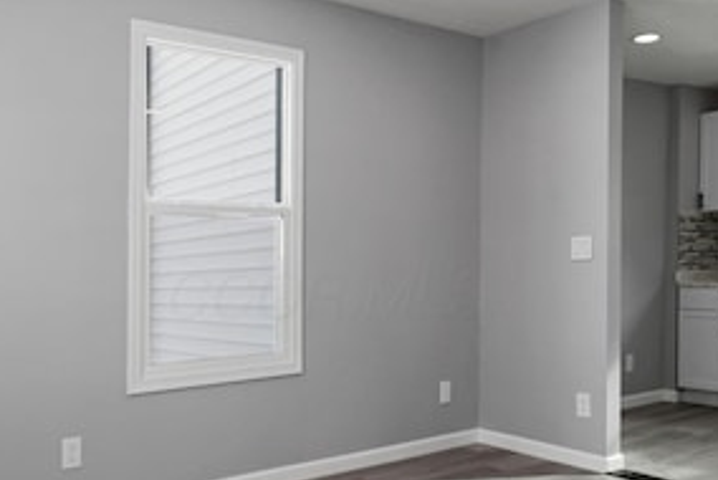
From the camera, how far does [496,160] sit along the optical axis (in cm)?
470

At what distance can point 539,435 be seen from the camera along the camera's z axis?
4354 millimetres

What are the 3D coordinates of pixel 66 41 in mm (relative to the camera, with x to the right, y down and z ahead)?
(-1215, -816, 3183)

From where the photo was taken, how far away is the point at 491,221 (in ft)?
15.4

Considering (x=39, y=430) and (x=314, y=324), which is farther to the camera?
(x=314, y=324)

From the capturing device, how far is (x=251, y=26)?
3.80 meters

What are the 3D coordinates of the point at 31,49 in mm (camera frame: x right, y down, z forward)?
(-1324, -763, 3087)

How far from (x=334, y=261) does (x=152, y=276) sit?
3.41ft

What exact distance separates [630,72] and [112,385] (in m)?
4.46

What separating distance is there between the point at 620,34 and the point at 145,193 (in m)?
2.68

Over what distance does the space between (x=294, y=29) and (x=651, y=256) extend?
3.69 metres

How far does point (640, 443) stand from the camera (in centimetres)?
470

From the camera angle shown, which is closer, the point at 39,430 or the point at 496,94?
the point at 39,430

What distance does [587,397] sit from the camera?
4123 millimetres

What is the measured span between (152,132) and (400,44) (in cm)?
165

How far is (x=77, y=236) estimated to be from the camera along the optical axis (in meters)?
3.16

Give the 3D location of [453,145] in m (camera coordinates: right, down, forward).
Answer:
(0.56, -0.56, 4.65)

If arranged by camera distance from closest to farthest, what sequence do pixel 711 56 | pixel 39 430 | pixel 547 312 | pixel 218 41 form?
pixel 39 430 → pixel 218 41 → pixel 547 312 → pixel 711 56

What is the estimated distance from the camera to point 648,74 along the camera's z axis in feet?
19.6

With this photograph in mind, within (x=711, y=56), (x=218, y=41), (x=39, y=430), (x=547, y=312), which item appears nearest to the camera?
(x=39, y=430)

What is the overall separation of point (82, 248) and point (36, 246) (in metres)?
0.19

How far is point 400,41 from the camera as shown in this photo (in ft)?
14.5

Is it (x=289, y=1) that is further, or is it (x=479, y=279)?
(x=479, y=279)
